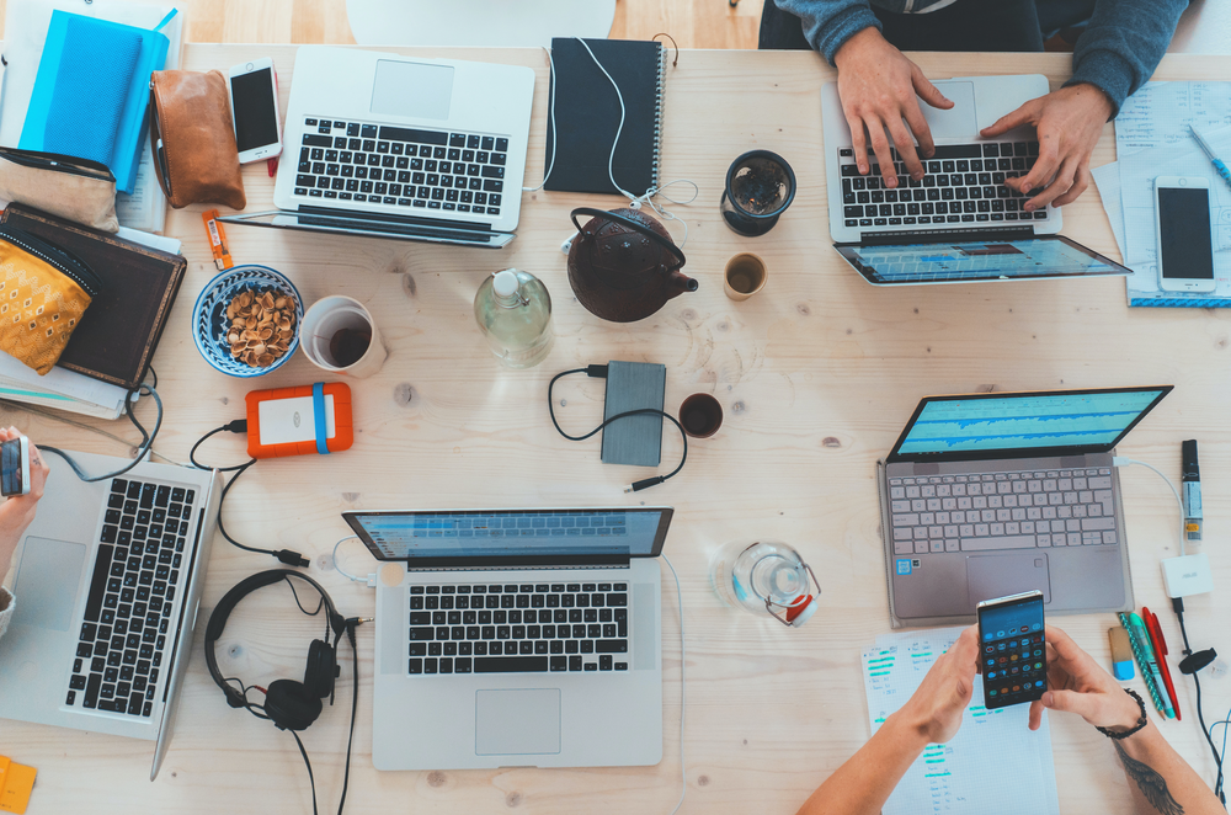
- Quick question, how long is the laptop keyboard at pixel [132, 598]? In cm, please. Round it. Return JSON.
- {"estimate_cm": 26}
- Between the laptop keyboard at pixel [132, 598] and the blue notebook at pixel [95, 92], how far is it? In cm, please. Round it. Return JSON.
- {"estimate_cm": 60}
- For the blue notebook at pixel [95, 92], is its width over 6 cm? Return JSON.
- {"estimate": true}
